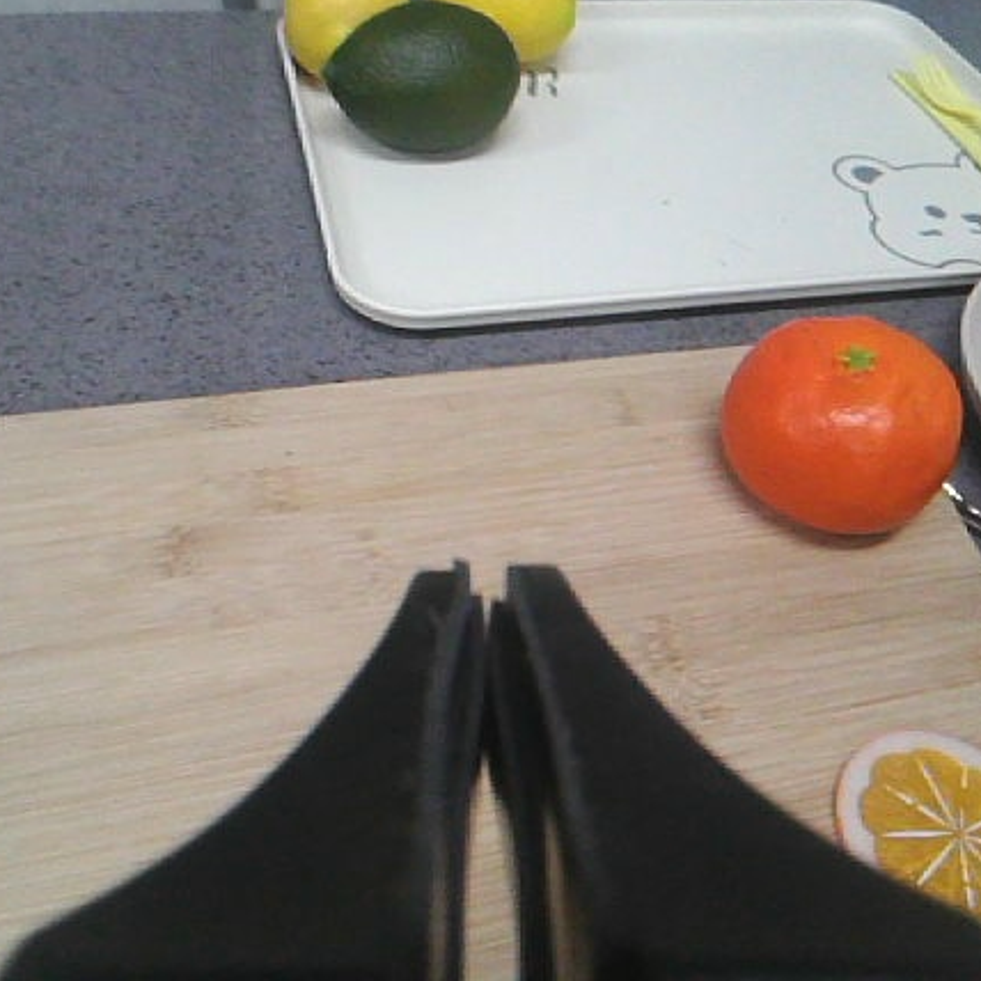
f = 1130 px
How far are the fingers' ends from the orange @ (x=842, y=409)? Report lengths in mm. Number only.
242
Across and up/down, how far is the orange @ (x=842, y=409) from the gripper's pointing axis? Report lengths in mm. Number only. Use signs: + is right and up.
[108, -51]
